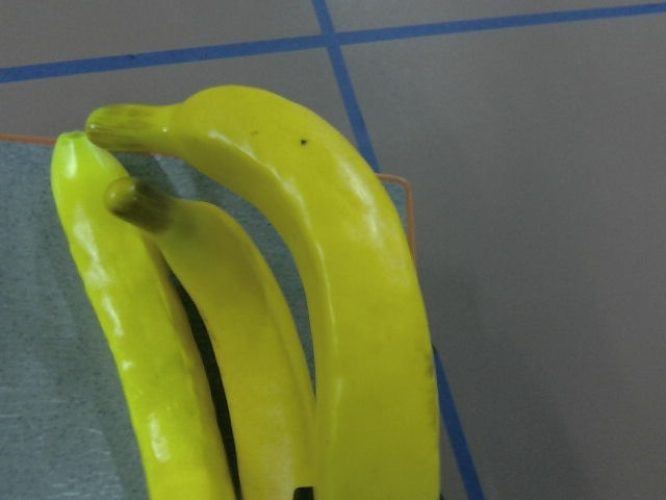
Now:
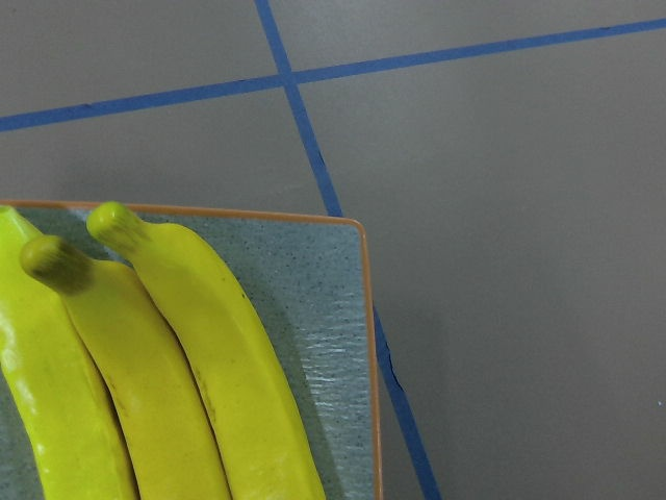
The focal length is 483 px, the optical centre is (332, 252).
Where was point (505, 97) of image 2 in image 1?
[547, 69]
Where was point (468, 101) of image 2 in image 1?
[511, 71]
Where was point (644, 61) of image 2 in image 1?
out of view
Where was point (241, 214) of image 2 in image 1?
hidden
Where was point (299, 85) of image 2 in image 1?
[341, 47]
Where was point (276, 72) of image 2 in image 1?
[319, 32]
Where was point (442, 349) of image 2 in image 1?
[477, 316]
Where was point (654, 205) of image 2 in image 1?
out of view
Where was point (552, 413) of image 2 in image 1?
[584, 385]
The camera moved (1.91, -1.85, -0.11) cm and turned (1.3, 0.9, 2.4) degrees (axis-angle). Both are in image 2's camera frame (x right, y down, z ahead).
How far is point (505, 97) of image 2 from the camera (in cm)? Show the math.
Same point in image 1: (547, 69)
Lens distortion: small
With the camera's turn undone = (547, 69) rotated by (-1.3, -0.9, -2.4) degrees = (529, 74)
Shift in x = 529 - 505 = 24 px
Pixels from centre = 529 - 332 = 197 px
Depth = (focal length * move right - pixels from centre * move ahead) / shift = (483 * 1.91 - 197 * (-0.11)) / 24 = (922.53 - (-21.67)) / 24 = 944.2 / 24 = 39.3 cm
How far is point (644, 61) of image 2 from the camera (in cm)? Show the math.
Same point in image 1: out of view, so can't triangulate
Depth ~ 43.6 cm
